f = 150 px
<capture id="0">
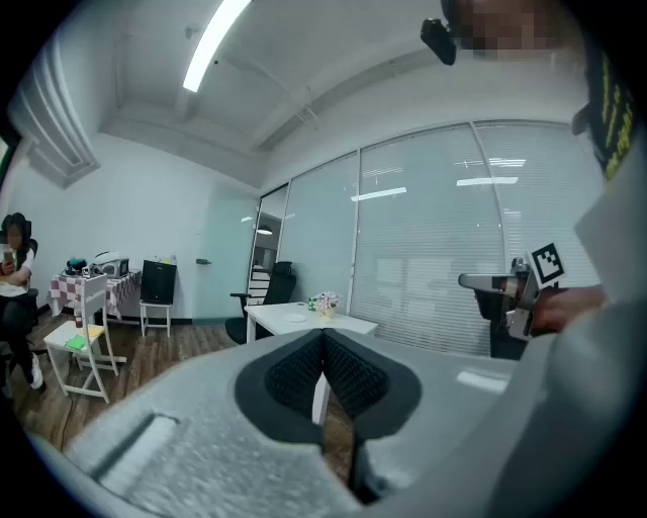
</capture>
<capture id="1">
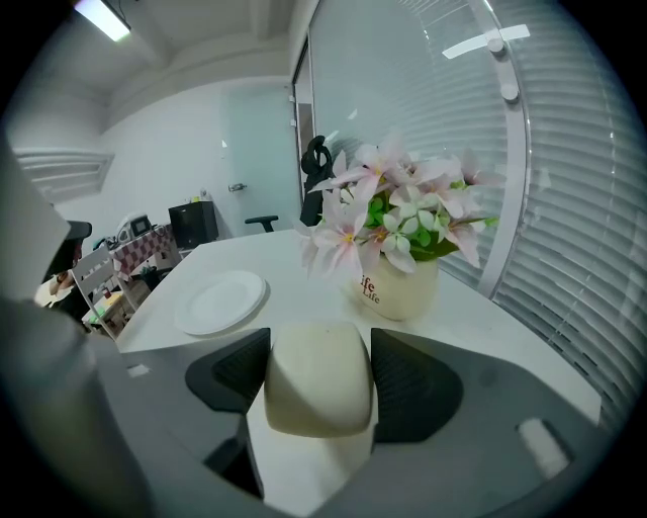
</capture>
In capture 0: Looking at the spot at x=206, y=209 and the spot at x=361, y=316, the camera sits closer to the spot at x=361, y=316.
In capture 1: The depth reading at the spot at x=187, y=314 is 0.6 feet.
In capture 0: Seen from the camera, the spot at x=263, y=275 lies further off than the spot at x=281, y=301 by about 4.4 feet.
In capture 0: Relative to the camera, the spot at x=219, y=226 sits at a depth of 7.3 feet.
